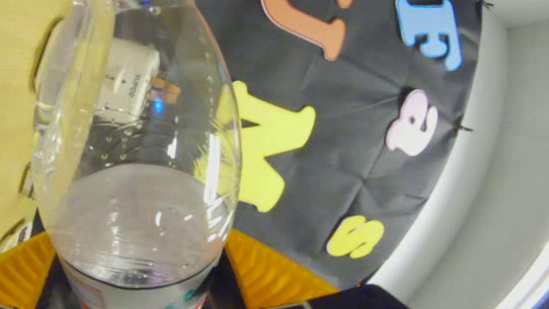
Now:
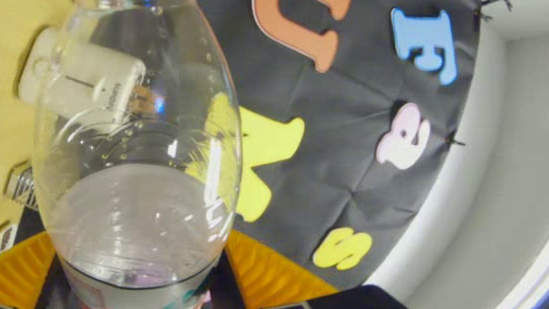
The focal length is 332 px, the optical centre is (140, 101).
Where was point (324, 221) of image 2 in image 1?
[337, 209]
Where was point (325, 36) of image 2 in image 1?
[332, 25]
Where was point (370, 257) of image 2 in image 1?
[382, 245]
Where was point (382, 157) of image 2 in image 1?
[392, 144]
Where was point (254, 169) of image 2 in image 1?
[267, 159]
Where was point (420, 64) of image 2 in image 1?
[426, 51]
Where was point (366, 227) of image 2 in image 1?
[378, 214]
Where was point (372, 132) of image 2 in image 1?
[381, 119]
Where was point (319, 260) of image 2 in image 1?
[333, 249]
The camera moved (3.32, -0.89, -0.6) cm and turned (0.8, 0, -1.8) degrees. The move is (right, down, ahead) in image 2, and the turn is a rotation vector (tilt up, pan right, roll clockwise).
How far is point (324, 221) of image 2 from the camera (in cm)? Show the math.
Same point in image 1: (337, 209)
Lens distortion: too large to triangulate
Estimated depth ~ 92.3 cm
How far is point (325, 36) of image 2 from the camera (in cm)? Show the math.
Same point in image 1: (332, 25)
Lens distortion: too large to triangulate
Estimated depth ~ 83.9 cm
